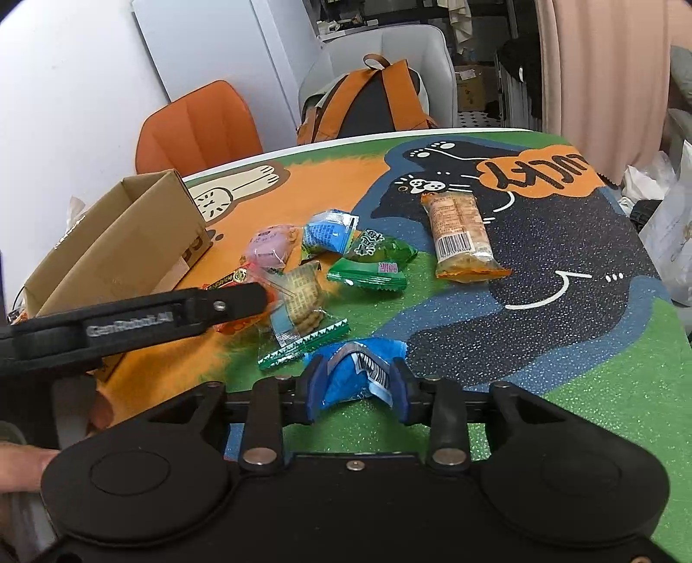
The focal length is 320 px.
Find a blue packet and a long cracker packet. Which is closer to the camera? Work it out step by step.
Blue packet: at (330, 231), depth ≈ 25.8 cm
Long cracker packet: at (462, 245), depth ≈ 21.1 cm
Comparison: 21.1 < 25.8
Answer: long cracker packet
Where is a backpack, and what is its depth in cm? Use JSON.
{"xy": [371, 100], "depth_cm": 67.1}
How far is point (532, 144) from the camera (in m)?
0.343
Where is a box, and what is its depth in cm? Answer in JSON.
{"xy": [135, 243], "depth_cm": 24.8}
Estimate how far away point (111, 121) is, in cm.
78.0
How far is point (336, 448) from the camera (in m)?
0.160
